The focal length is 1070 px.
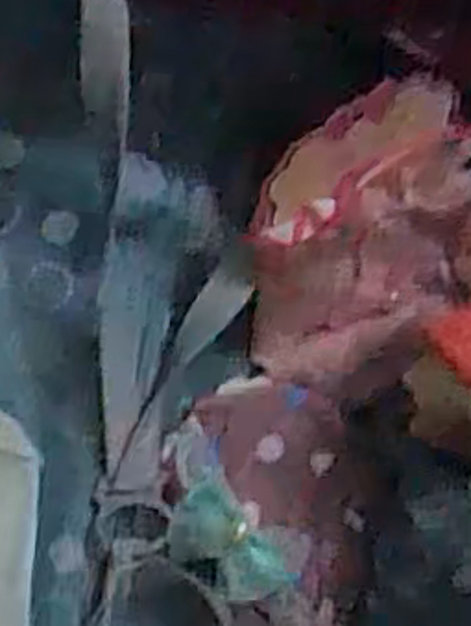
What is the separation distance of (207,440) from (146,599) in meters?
0.082

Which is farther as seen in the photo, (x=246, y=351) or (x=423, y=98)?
(x=246, y=351)

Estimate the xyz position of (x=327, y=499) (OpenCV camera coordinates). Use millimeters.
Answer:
(46, 94, 539)

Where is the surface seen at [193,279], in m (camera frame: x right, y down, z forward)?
(-0.021, -0.016, 0.524)

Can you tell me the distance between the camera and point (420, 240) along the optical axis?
0.565 m

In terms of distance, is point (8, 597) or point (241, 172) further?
point (241, 172)

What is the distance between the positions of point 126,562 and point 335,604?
11.8 centimetres

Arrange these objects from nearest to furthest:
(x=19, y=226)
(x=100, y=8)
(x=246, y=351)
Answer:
(x=100, y=8) → (x=19, y=226) → (x=246, y=351)

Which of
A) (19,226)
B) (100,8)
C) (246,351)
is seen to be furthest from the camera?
(246,351)

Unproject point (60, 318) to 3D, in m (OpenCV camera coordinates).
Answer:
(-0.085, 0.003, 0.514)

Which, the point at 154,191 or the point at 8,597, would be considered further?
the point at 154,191

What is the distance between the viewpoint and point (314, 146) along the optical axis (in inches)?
19.95

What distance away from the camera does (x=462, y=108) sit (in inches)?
21.42

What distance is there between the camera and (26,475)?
480 mm

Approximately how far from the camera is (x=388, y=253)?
1.848 feet

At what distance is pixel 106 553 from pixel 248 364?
0.141m

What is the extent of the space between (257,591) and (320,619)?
1.56 inches

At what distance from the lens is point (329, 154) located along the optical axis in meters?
0.511

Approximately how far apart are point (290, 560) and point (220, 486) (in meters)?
0.052

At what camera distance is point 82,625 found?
471mm

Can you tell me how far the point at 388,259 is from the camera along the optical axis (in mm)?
566

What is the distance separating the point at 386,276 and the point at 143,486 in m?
0.176

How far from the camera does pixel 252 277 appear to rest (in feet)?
1.715
